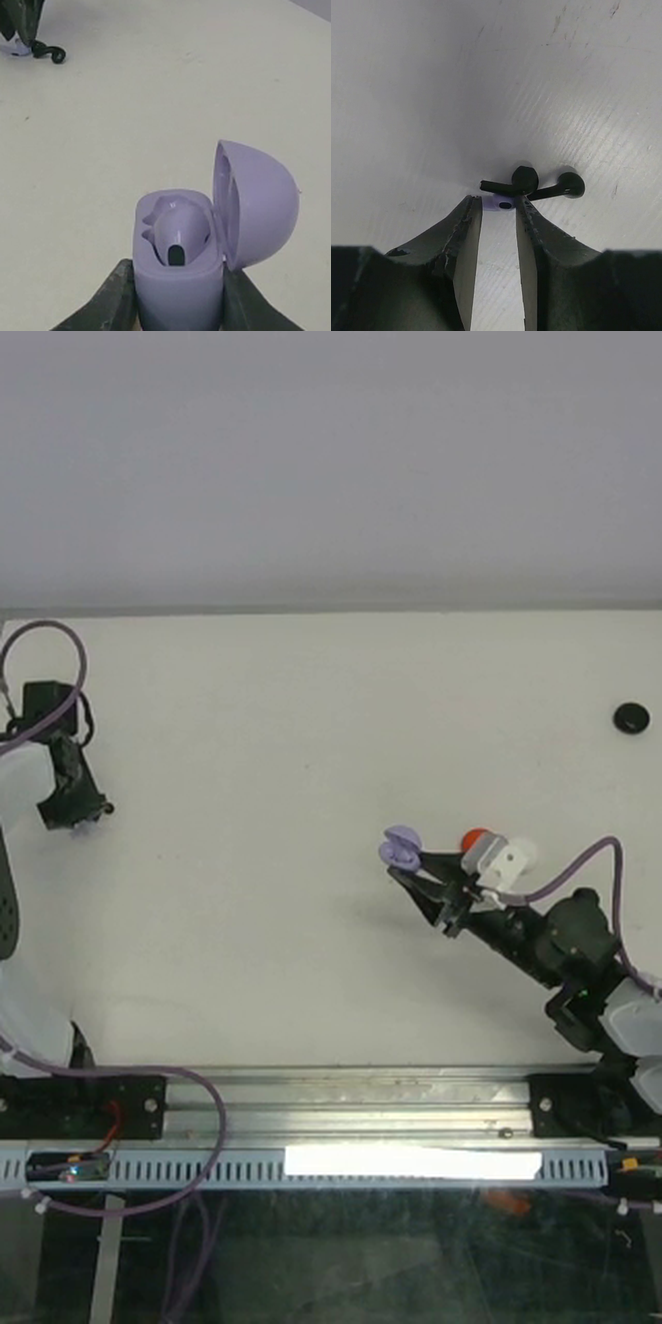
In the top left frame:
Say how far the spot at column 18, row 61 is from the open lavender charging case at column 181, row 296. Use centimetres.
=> 46.9
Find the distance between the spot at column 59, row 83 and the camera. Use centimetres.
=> 51.1
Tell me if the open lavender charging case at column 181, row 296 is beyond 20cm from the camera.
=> nope
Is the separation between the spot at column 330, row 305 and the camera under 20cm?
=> nope
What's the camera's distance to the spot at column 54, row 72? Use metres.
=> 0.529
